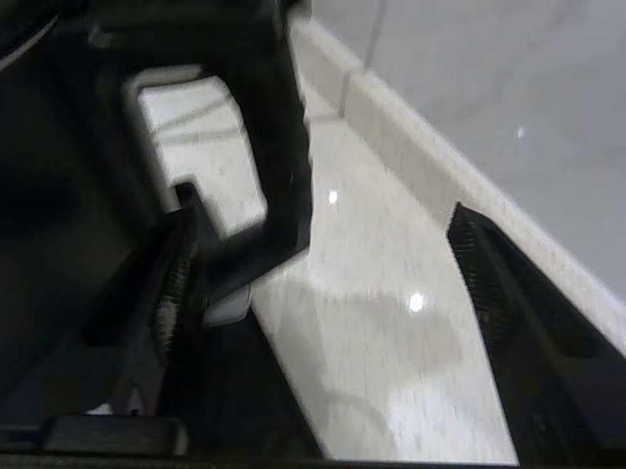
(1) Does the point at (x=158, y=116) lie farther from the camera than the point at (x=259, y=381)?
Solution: yes
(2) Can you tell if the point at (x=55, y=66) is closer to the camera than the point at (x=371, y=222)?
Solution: yes
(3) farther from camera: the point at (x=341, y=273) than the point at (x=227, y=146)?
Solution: no
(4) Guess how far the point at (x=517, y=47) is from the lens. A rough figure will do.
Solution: 224 millimetres
